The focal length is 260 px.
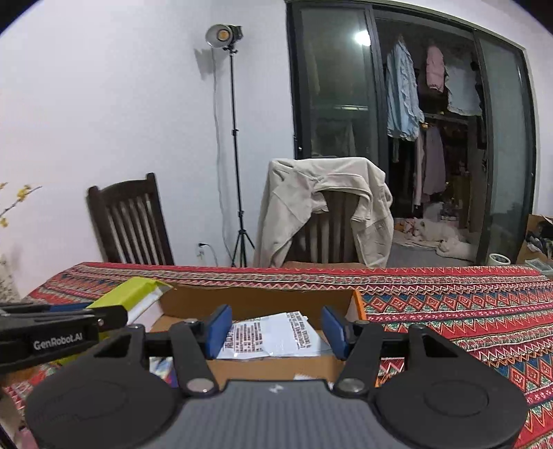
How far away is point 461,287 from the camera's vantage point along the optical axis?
1.409 feet

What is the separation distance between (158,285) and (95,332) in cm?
11.9

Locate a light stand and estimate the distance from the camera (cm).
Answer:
(235, 155), 162.0 cm

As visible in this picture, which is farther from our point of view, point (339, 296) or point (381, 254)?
point (381, 254)

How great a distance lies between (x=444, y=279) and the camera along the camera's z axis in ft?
1.520

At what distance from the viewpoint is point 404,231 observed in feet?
9.452

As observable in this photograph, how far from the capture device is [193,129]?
1.344 meters

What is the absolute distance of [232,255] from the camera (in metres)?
1.866

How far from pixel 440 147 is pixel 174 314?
3.363m

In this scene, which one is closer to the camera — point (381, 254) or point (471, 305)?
point (471, 305)

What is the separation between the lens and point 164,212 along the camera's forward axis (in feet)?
3.813

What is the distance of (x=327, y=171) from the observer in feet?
3.264

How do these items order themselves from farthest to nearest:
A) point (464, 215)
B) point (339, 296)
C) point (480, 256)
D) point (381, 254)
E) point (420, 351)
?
1. point (464, 215)
2. point (480, 256)
3. point (381, 254)
4. point (339, 296)
5. point (420, 351)

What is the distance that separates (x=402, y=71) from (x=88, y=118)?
8.037 feet

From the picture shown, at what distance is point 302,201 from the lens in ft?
3.376

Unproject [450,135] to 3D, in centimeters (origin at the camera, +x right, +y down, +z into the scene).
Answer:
(232.5, -152.6, 261.4)

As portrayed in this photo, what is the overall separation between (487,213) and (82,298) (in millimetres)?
2622

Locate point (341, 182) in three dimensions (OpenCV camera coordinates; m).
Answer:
(0.257, -0.268, 0.982)
